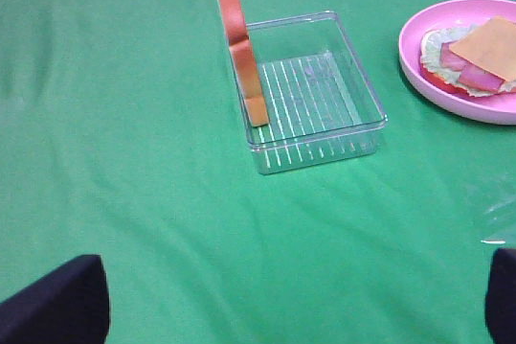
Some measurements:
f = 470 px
fingertips → the plate near column 490, row 109 = 40.3 centimetres
